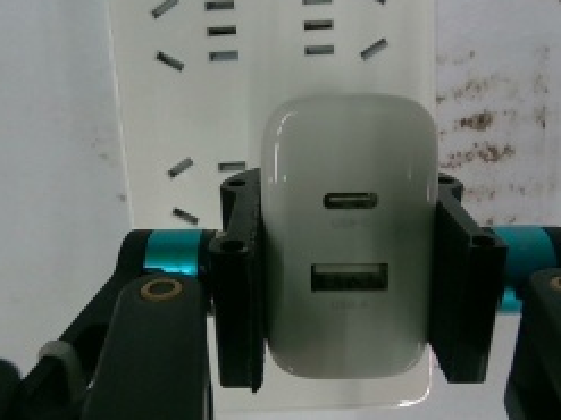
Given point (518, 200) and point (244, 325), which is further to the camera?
point (518, 200)

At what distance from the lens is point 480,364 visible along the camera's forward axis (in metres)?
0.09

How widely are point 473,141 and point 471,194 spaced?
17mm

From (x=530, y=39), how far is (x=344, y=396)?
125mm

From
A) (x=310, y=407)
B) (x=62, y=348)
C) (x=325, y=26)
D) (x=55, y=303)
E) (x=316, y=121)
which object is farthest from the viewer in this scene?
(x=55, y=303)

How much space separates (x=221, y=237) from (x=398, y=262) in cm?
3.4

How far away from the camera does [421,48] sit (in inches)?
5.03

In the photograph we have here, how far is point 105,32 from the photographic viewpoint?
15.7cm

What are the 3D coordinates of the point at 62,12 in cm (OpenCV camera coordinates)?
(-6.9, -6.2, 15.6)

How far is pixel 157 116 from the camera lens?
133 millimetres

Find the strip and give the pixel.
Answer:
(262, 51)

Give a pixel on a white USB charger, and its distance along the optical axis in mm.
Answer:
(350, 239), 93 mm

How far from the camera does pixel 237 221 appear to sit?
0.09 metres

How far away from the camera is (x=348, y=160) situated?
0.297 ft

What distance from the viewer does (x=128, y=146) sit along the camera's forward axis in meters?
0.14

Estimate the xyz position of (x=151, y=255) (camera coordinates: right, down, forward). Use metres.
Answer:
(-0.023, 0.008, 0.089)

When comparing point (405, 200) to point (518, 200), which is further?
point (518, 200)

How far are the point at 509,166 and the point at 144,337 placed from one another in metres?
0.14

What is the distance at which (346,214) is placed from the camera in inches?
3.62
